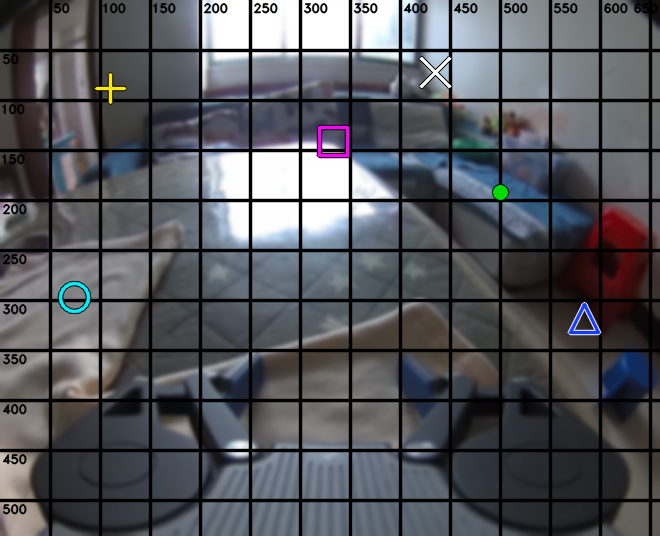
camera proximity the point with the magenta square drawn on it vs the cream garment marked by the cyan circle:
the cream garment marked by the cyan circle
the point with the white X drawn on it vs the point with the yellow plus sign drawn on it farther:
the point with the white X drawn on it
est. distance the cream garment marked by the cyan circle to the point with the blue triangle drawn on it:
1.80 m
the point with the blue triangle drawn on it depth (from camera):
1.15 m
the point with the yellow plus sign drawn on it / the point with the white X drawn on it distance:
2.75 m
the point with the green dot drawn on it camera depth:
1.30 m
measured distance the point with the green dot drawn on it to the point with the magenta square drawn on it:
1.10 m
